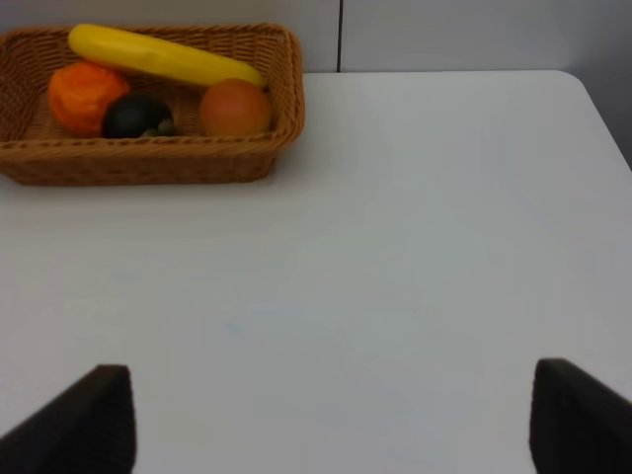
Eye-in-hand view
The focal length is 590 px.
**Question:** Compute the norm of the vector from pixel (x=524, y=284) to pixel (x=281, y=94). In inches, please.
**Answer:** 10.9 in or so.

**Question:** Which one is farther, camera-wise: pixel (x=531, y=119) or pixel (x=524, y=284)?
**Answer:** The farther one is pixel (x=531, y=119).

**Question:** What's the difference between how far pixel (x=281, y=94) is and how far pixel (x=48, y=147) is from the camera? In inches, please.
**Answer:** Just about 3.5 in.

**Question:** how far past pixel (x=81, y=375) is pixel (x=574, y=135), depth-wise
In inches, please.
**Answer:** It's 7.2 in deeper.

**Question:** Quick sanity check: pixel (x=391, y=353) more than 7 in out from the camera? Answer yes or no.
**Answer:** Yes

